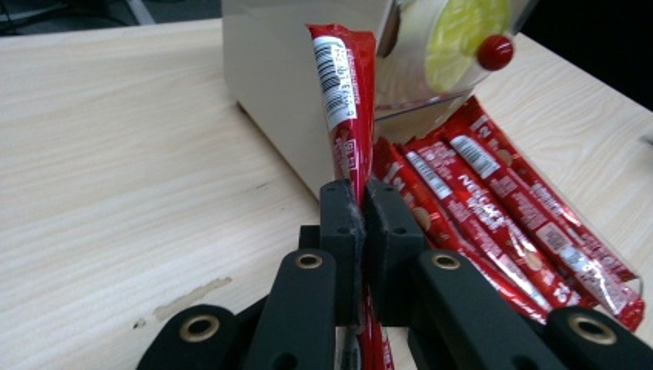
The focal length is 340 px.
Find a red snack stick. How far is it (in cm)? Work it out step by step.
Pixel: (542, 225)
Edges: (531, 237), (553, 215)
Span in the image = √((553 − 531)² + (237 − 215)²) = 31 px
True span ≈ 1.8 cm
Distance from the camera = focal length × true span / span in the image = 340 × 1.8 / 31 = 19.7 cm
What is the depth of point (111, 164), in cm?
24.2
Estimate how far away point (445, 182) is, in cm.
20.7
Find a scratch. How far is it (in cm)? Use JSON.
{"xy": [188, 298], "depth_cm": 19.4}
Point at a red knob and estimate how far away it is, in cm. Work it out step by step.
Pixel: (495, 53)
Edges: (483, 41), (506, 64)
Span in the image = √((506 − 483)² + (64 − 41)²) = 33 px
True span ≈ 1.6 cm
Distance from the camera = focal length × true span / span in the image = 340 × 1.6 / 33 = 16.5 cm
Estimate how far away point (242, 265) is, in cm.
21.3
